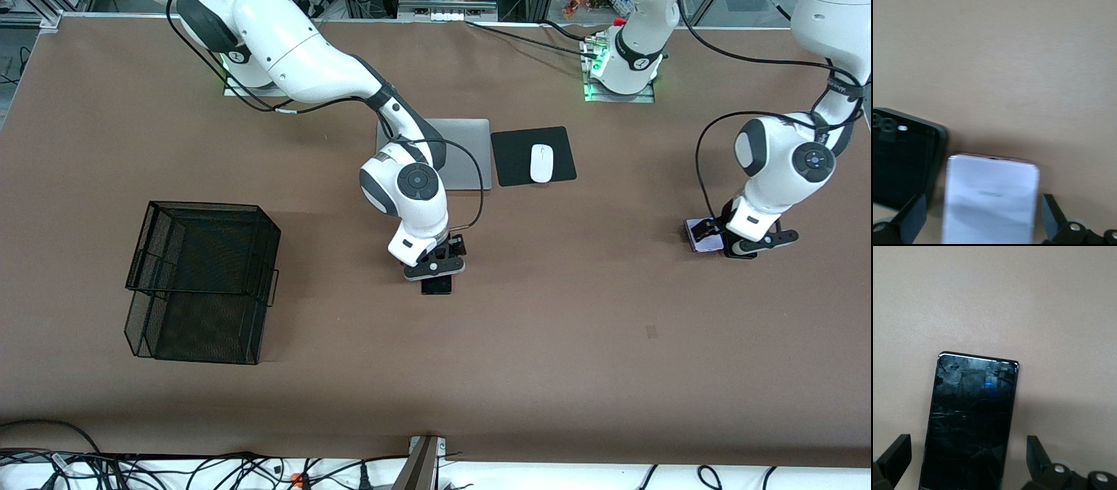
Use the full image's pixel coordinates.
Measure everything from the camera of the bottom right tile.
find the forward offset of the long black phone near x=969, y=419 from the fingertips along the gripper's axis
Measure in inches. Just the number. 0.2
